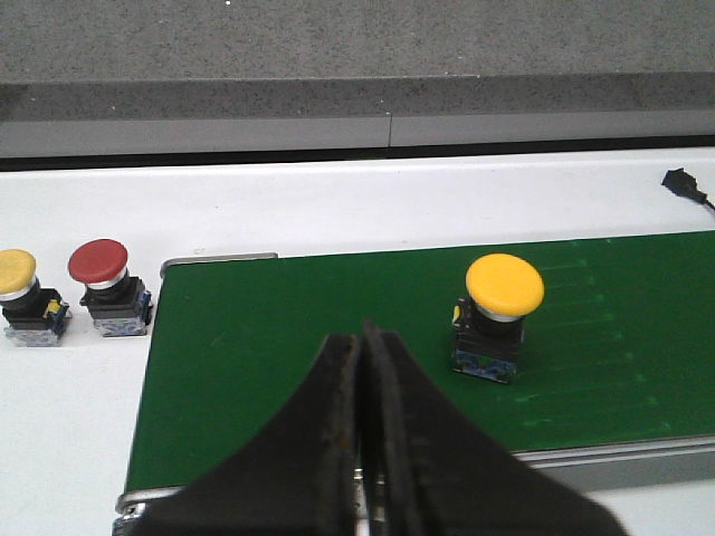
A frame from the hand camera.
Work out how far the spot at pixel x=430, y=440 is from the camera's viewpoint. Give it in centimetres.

around 7.5 cm

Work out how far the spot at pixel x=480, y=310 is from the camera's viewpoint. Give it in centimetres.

around 29.7 cm

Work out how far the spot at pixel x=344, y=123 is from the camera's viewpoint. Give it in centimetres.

around 53.4 cm

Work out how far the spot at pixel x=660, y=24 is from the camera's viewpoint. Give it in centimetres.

around 57.3 cm

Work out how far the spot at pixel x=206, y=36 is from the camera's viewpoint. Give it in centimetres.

around 53.6 cm

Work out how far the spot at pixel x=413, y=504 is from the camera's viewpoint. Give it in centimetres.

around 6.5 cm

